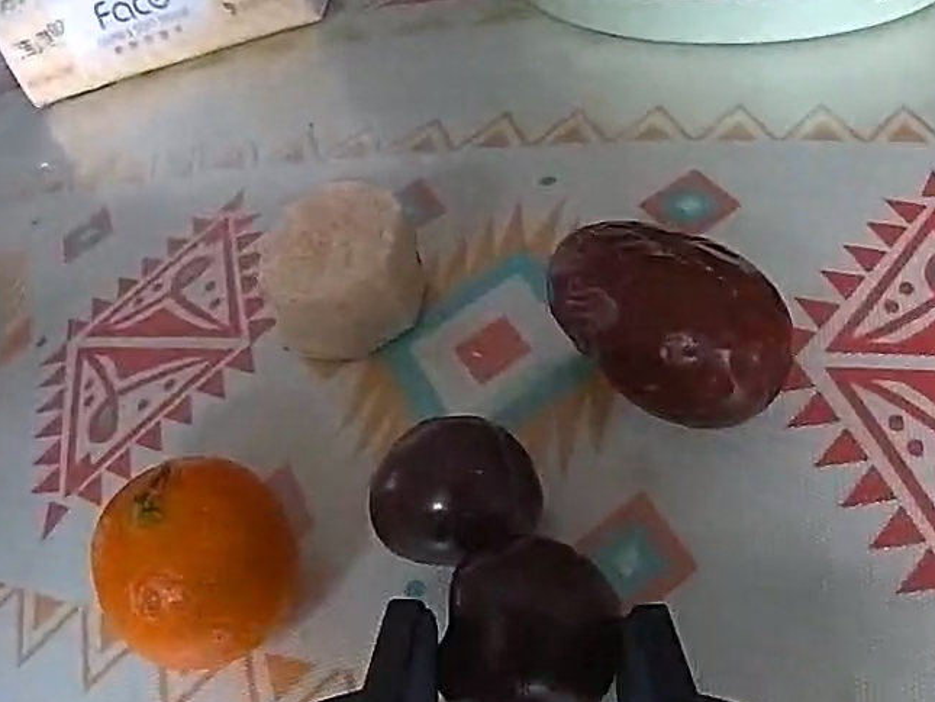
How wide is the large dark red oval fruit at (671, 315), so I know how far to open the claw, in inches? about 1.2 inches
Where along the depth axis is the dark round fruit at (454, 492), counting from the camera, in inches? about 5.2 inches
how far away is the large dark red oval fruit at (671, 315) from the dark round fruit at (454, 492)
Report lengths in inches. about 1.7 inches
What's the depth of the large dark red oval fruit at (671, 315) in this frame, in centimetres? about 14.0 centimetres
